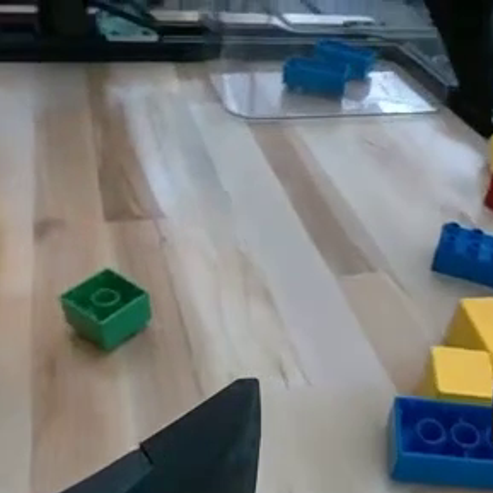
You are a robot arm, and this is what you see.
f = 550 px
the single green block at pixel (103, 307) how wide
Roughly 3.9 centimeters.
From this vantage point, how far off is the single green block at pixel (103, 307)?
That's 27.9 centimeters.
